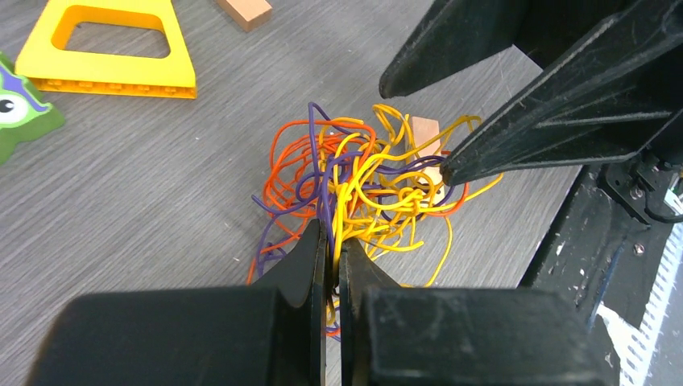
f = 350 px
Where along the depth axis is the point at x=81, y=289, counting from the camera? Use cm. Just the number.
19.0
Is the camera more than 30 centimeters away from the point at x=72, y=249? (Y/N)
N.
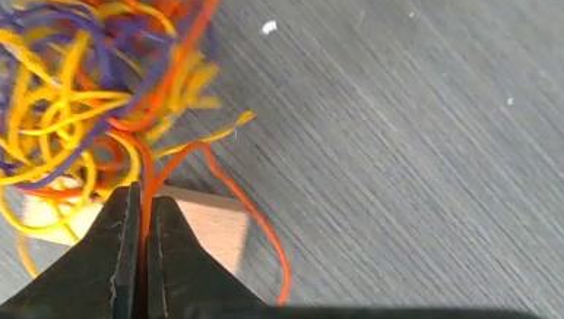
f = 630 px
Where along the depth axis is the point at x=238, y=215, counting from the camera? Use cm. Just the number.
21.4
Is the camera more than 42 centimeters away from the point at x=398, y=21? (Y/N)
N.
